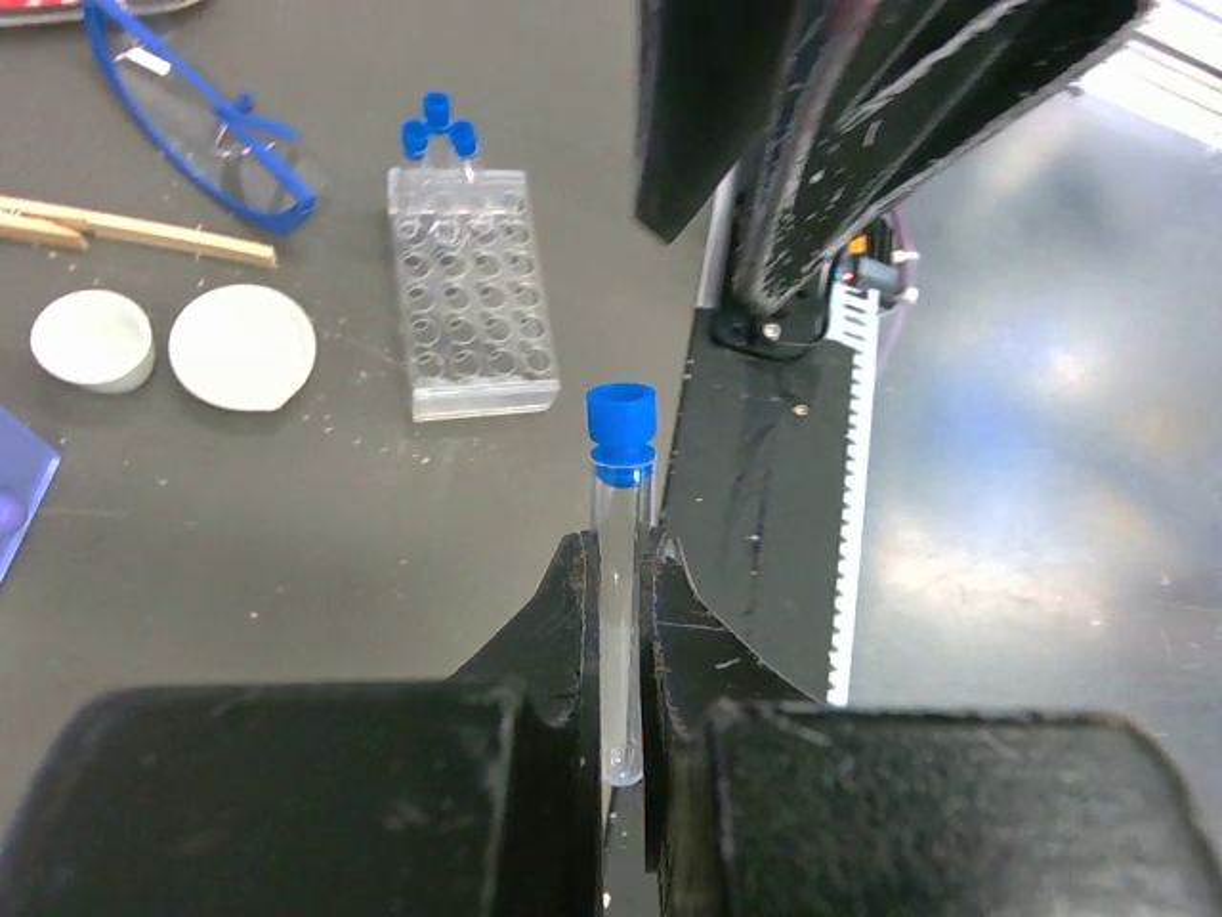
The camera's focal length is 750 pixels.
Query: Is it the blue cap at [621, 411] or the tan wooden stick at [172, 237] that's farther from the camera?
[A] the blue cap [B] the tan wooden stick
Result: [B]
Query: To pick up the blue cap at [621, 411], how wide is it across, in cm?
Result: 1.2 cm.
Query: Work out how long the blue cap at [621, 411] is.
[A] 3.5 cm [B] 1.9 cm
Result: [B]
